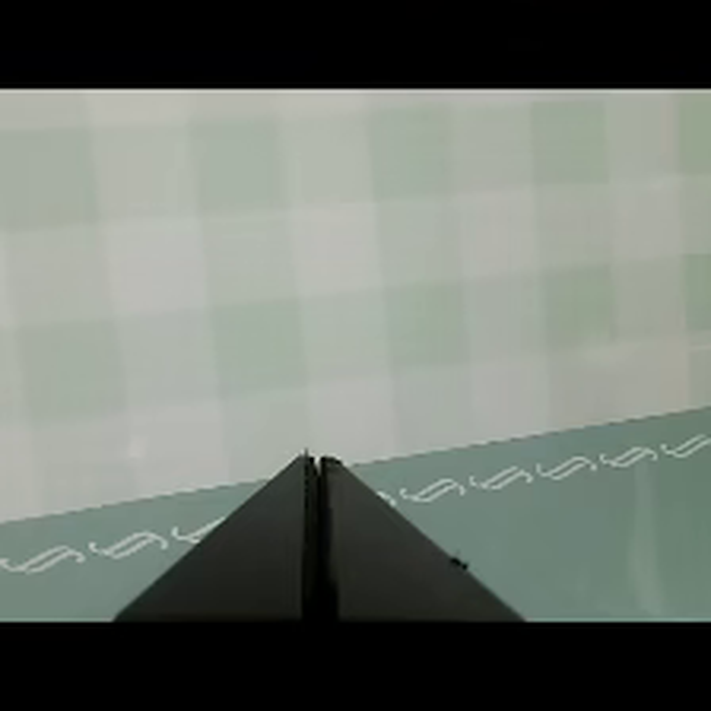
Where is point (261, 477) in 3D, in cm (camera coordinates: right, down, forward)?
(-3.1, 4.9, 33.9)

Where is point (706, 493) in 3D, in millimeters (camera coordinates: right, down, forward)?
(193, 65, 393)

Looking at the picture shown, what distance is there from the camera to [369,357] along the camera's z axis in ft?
1.137

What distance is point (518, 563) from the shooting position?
371 millimetres

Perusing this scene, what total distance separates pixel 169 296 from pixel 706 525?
29.4 centimetres

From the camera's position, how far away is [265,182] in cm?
33.0

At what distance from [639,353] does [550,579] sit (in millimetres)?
120

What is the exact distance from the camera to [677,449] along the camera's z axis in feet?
1.271

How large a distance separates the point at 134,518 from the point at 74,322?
0.288 feet

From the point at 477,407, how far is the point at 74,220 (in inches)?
7.78

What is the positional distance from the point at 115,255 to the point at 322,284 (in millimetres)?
89

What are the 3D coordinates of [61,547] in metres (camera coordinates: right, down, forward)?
(-0.114, 0.076, 0.322)

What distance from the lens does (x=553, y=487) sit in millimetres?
373

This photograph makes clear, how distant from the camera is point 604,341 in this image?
0.373m

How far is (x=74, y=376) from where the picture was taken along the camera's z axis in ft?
1.044

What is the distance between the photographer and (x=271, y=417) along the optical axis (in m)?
0.338

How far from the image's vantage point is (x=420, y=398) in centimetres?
35.3

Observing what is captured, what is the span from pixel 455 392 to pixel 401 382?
27 mm
